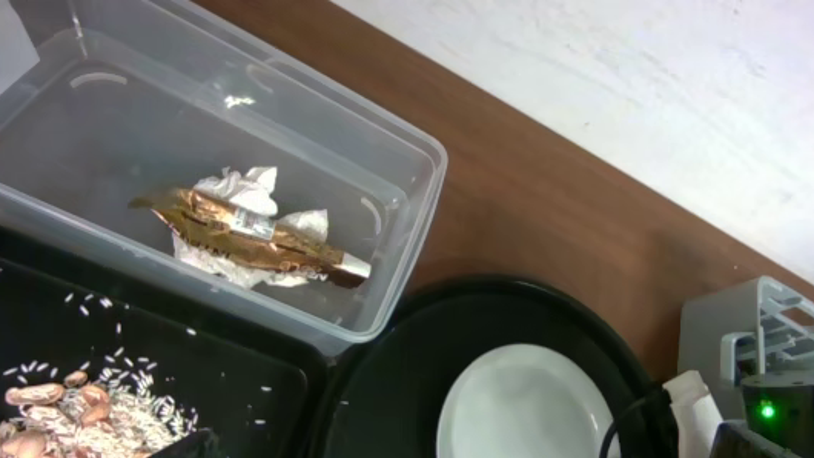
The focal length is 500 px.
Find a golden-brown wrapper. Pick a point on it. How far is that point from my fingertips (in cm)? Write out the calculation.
Where the fingertips would meet: pixel (468, 454), depth ~ 9.5 cm
Golden-brown wrapper: pixel (220, 228), depth ~ 36.5 cm
Forward = object depth - fingertip depth = 36.5 - 9.5 = 27.0 cm
Right of the fingertips ~ -18.5 cm
Down from the fingertips ~ -7.0 cm
Total distance = sqrt(forward**2 + right**2 + down**2) = sqrt(27.0**2 + (-18.5)**2 + (-7.0)**2) = 33.5 cm
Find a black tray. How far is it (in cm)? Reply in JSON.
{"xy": [228, 360], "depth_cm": 37.8}
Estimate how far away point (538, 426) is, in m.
0.475
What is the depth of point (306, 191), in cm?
45.2
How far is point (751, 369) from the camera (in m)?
0.498
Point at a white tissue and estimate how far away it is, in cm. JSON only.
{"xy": [244, 191], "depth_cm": 38.1}
